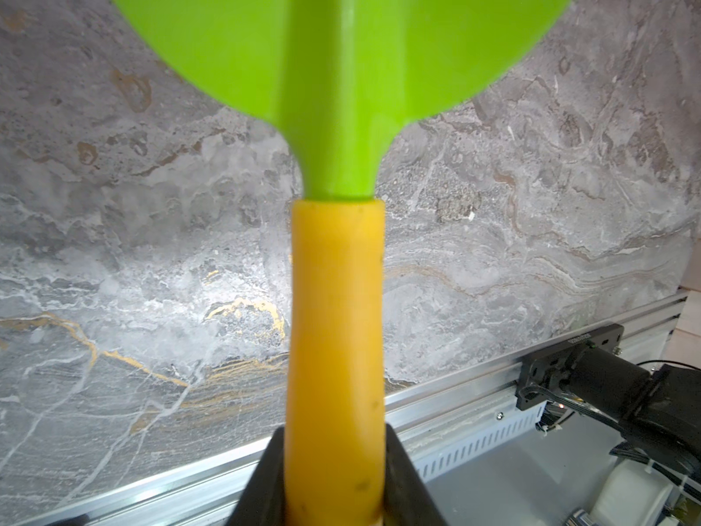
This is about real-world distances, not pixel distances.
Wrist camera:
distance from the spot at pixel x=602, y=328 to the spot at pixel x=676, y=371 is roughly 0.093 m
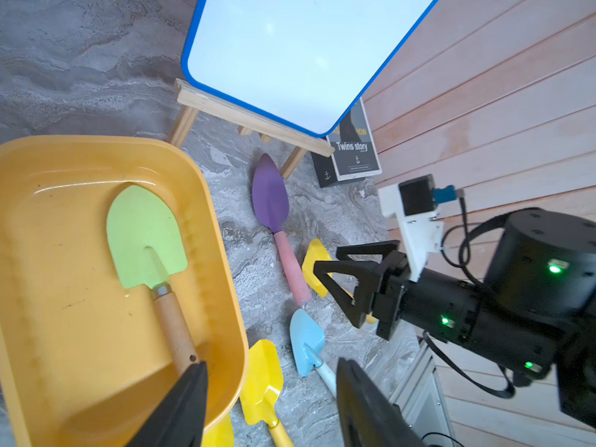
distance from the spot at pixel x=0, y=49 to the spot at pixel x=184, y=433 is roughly 0.328 m
